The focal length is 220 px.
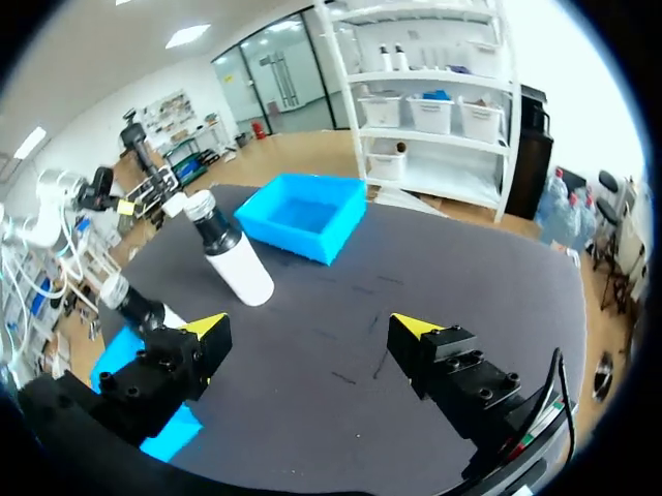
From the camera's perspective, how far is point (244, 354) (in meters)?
0.280

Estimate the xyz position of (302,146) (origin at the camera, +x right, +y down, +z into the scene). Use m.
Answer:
(-0.253, -1.488, 3.169)

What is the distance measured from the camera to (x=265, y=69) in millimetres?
3032

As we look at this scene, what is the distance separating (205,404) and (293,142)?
376.7cm

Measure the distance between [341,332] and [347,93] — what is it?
1508mm

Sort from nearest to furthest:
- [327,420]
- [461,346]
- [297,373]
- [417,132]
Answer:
1. [461,346]
2. [327,420]
3. [297,373]
4. [417,132]

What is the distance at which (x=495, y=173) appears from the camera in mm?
1330

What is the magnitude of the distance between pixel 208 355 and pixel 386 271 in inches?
11.74

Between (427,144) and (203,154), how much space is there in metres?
4.034

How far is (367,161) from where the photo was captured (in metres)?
1.743

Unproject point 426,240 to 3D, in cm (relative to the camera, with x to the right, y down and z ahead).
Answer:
(19.2, -0.3, 35.8)

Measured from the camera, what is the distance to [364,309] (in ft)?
0.981

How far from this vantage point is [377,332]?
0.270 metres

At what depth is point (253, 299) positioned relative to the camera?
0.329m

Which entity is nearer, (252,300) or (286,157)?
(252,300)

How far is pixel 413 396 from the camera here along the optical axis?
0.195m

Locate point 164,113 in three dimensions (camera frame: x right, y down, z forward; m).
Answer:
(-3.041, -2.553, 2.955)

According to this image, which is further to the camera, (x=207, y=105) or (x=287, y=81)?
(x=207, y=105)

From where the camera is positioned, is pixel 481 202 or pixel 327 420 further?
pixel 481 202

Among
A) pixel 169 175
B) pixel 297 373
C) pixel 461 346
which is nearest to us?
pixel 461 346

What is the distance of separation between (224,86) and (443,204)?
16.145ft

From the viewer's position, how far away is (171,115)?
3083 millimetres

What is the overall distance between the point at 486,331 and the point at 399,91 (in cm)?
183.6
